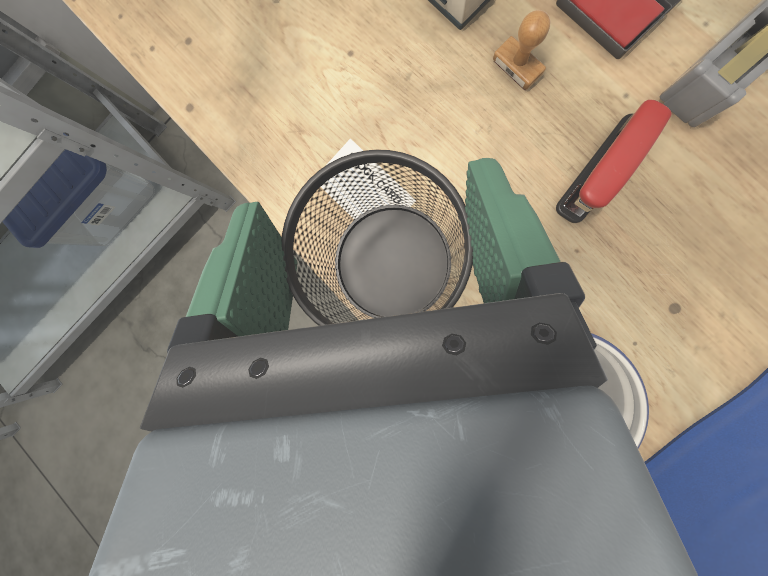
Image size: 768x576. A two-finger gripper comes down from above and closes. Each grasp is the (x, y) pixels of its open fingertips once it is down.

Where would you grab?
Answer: [[497, 37], [558, 47]]

